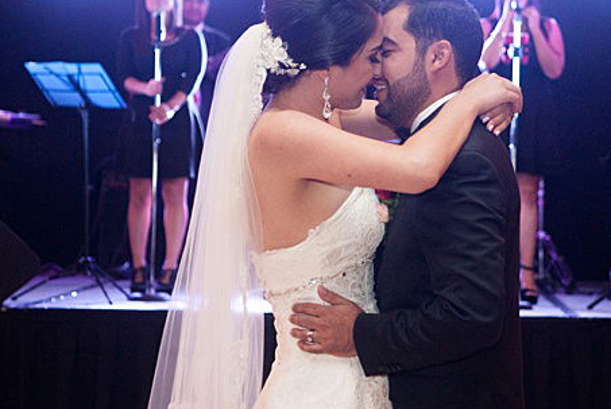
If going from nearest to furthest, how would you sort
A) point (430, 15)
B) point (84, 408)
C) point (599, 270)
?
point (430, 15) < point (84, 408) < point (599, 270)

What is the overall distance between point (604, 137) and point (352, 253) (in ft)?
20.4

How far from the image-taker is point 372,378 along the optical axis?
2605mm

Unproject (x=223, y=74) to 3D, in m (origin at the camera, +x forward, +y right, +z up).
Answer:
(2.86, -0.25, 0.40)

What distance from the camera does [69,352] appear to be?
5.10 m

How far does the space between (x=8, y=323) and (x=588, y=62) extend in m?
5.51

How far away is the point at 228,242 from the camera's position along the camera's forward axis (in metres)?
2.84

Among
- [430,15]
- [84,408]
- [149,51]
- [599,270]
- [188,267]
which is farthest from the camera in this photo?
[599,270]

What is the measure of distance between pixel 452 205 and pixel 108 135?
6.61 metres

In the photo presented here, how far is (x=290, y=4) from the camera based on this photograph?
260 cm

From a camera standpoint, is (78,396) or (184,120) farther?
(184,120)

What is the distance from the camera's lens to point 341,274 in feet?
8.65

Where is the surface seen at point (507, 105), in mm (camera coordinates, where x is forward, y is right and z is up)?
(2486, 546, 265)

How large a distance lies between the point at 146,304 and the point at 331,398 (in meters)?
2.97

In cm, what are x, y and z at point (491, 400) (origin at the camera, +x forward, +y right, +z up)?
(239, 48, -50)

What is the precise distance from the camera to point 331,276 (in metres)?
2.63

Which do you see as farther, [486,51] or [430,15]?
[486,51]

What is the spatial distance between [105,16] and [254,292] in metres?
6.04

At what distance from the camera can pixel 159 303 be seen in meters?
5.41

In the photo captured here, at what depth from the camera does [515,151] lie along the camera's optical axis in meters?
5.88

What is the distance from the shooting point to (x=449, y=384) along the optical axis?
2390 millimetres

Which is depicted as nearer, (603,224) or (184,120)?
(184,120)

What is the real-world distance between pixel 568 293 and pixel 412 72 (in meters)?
4.17
